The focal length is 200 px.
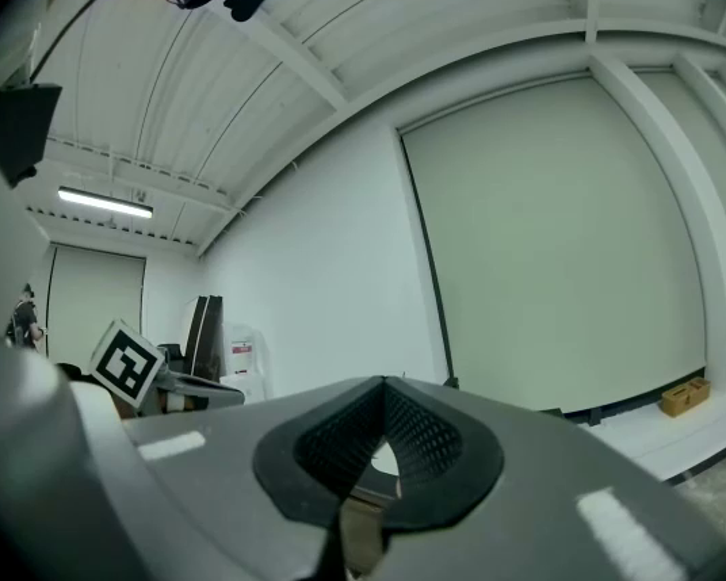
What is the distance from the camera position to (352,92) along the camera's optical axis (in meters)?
1.06

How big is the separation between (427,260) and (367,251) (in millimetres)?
339

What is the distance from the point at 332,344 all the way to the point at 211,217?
8.515 feet

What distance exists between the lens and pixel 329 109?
123.9 cm

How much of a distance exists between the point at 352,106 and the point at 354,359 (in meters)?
1.67

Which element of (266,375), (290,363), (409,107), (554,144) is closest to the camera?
(554,144)

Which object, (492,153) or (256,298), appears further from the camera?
(256,298)

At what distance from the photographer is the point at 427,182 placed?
110.9 cm

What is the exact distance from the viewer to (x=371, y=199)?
1.15 meters

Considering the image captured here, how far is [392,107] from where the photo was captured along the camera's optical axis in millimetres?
1093

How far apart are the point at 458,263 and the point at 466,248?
0.09 metres

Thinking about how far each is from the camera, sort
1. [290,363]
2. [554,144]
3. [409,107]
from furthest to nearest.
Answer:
[290,363] > [409,107] > [554,144]

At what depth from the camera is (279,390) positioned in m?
1.55

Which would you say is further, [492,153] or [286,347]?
[286,347]

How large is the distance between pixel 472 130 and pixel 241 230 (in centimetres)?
247.2

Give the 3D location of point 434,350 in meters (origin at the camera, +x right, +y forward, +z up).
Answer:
(0.335, 0.921, -0.290)

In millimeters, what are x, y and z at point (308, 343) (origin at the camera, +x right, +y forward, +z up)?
(-377, 1372, -361)

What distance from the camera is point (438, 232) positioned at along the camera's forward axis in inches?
42.12

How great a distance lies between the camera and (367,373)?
1.08 meters

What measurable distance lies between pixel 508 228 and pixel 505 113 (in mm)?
792

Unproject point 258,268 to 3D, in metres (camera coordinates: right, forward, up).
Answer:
(-1.009, 1.863, 0.197)

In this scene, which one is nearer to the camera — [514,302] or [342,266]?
[514,302]

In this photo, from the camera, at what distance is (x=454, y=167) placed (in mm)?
1010
